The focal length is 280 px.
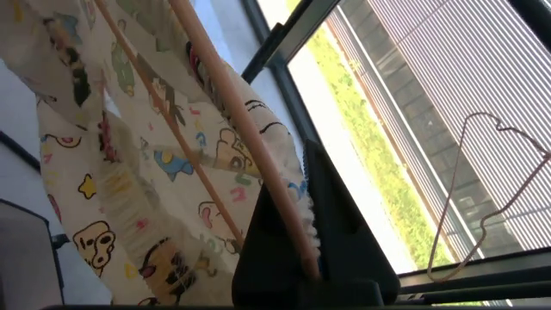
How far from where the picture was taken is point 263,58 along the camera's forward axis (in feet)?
2.538
